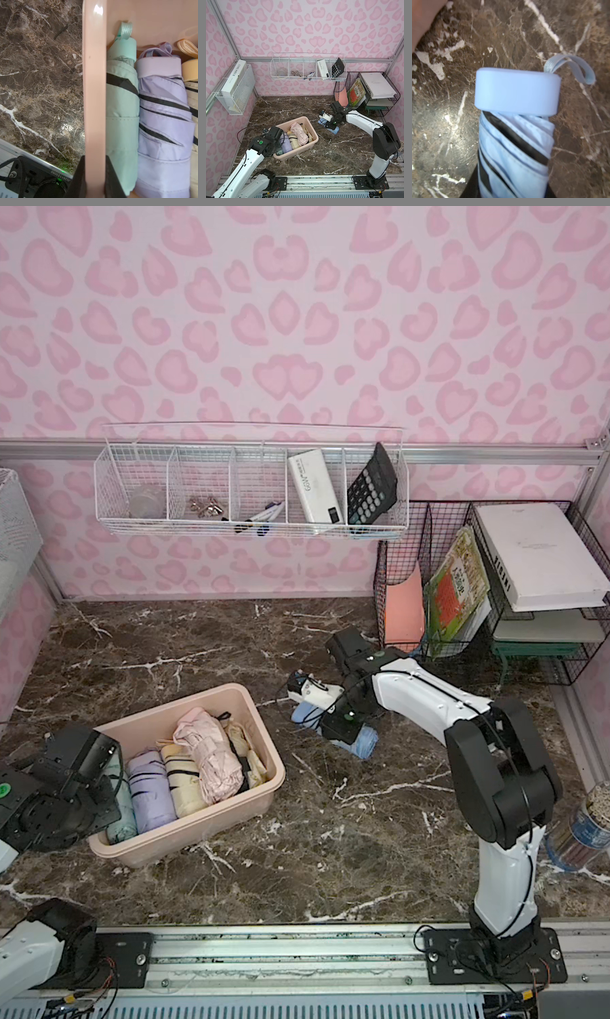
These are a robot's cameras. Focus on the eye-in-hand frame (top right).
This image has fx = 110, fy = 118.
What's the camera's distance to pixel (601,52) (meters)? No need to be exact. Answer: 0.15 m
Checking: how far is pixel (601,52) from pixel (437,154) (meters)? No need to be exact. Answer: 0.24 m
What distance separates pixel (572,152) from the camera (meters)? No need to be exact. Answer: 0.15 m
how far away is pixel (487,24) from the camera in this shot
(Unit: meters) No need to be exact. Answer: 0.13 m
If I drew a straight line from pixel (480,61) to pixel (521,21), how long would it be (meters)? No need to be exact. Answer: 0.07 m
